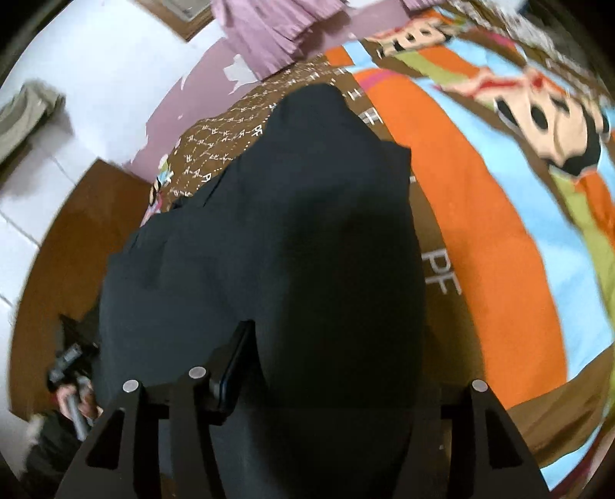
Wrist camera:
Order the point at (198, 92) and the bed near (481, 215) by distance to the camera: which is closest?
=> the bed near (481, 215)
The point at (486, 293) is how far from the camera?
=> around 117 millimeters
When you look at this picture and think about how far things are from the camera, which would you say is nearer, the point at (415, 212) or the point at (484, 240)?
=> the point at (484, 240)
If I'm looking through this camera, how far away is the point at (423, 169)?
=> around 172 millimeters
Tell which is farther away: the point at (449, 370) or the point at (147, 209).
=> the point at (147, 209)
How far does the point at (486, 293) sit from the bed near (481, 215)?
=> around 59 millimeters
